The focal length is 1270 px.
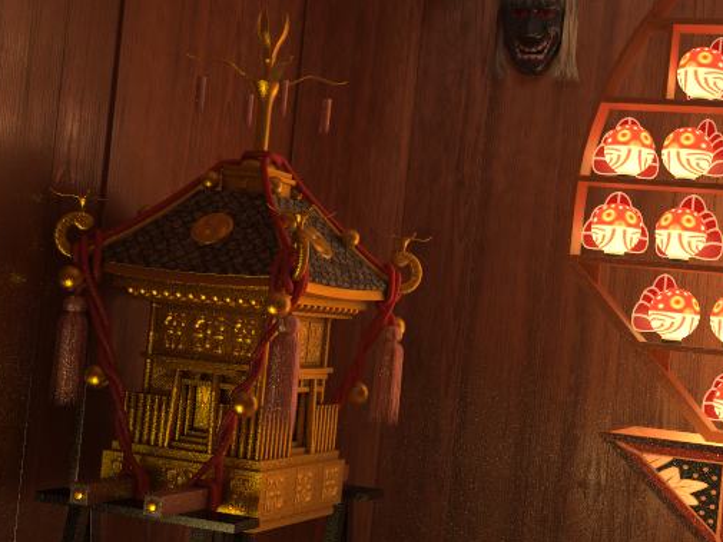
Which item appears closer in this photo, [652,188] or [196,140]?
[196,140]

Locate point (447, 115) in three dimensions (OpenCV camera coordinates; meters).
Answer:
(0.29, -0.53, 4.31)

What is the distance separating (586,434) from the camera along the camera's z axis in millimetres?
4030

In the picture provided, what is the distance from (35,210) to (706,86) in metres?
1.74

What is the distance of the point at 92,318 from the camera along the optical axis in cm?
272

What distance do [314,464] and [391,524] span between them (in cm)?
157

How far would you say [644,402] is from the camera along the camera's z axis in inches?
156

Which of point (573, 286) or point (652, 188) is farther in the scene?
point (573, 286)

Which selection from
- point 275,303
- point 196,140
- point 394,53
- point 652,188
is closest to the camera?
point 275,303

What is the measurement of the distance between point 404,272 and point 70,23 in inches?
71.9

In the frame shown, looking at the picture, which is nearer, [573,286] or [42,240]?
[42,240]

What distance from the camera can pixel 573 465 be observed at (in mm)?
4039

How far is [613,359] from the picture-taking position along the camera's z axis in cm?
401

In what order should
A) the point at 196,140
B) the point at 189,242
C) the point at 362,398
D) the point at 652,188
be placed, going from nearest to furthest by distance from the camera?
the point at 189,242 < the point at 362,398 < the point at 196,140 < the point at 652,188

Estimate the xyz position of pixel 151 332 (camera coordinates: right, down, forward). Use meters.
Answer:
(-0.44, 0.13, 2.78)

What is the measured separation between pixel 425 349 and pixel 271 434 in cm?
184

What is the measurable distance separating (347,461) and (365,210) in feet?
2.66

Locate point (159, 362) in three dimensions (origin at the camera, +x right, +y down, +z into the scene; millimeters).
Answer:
(-420, 194, 2738)

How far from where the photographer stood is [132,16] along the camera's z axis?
2.92 meters

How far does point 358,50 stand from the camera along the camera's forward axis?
3.96m

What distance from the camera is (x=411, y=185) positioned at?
435cm

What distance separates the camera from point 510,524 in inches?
162

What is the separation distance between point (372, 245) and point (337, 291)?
145 centimetres
